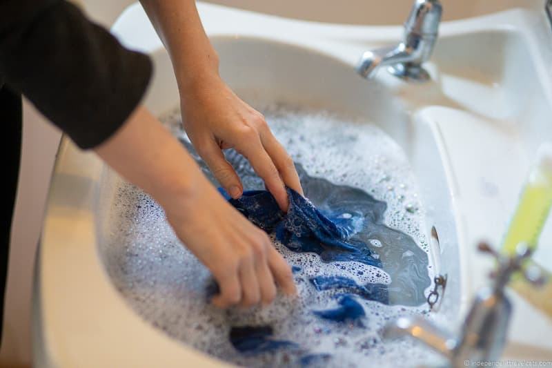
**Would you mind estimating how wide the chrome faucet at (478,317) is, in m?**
0.048

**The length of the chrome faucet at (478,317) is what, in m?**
0.120

